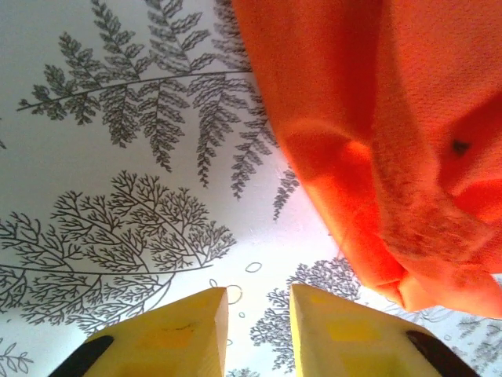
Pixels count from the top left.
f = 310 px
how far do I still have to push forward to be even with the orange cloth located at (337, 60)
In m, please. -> 0.028
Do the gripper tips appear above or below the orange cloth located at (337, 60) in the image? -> below
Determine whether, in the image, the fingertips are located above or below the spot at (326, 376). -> above
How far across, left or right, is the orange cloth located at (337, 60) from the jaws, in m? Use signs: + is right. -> 0.023
